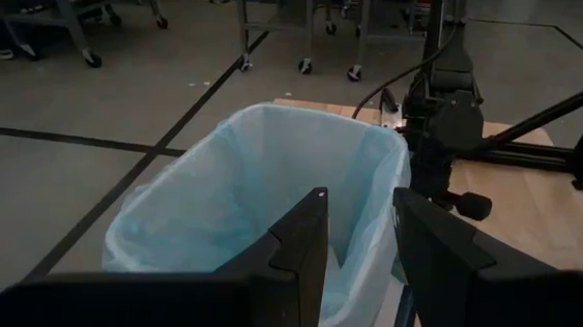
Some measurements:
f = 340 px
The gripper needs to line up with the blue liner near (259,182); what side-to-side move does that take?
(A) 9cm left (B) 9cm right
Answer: (A) 9cm left
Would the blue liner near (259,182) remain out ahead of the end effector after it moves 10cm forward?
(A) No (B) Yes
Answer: (B) Yes
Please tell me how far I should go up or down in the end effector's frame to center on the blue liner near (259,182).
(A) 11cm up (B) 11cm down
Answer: (B) 11cm down
